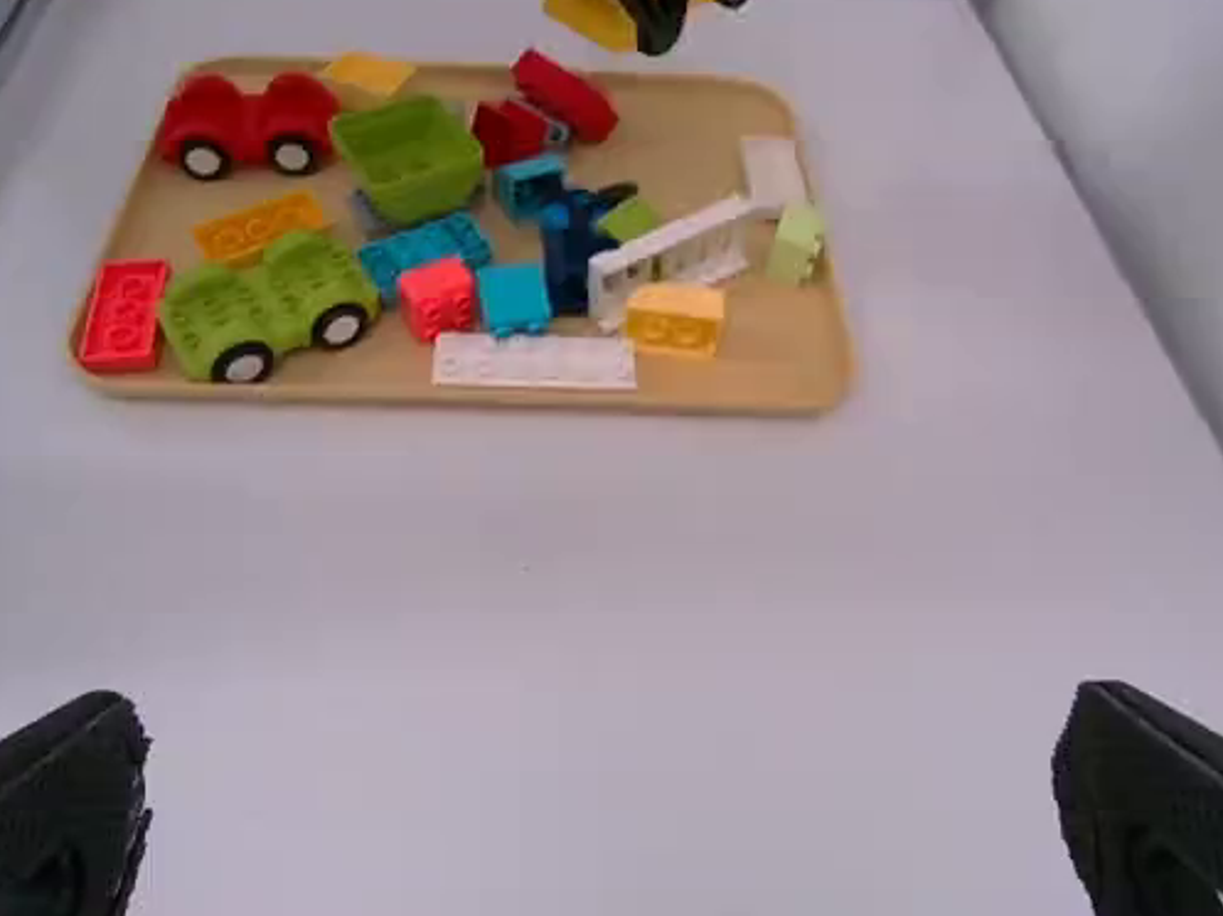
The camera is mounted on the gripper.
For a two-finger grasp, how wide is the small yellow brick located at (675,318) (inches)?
1.9 in.
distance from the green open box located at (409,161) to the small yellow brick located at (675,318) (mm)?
177 mm.
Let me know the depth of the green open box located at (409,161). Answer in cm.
52.7 cm.
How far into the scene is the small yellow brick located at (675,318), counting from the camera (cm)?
47.0 cm.
